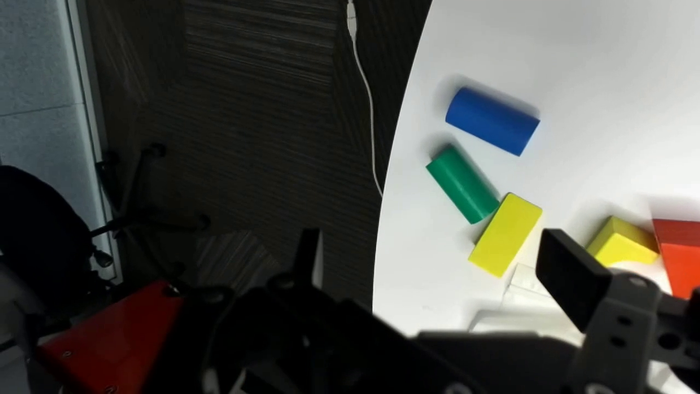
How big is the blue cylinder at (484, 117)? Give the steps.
True size ~ 6.0 cm
Edges: (451, 103), (529, 138)
Size in the image = sqrt((529 - 451)**2 + (138 - 103)**2) = 85 px
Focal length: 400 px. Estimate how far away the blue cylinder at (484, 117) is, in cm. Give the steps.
Distance from the camera = focal length * true size / size in the image = 400 * 6.0 / 85 = 28.2 cm
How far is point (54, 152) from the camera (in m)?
1.755
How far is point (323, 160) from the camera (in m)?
1.286
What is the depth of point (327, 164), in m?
1.287
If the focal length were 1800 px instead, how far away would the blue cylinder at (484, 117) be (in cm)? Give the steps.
Distance from the camera = focal length * true size / size in the image = 1800 * 6.0 / 85 = 127.1 cm
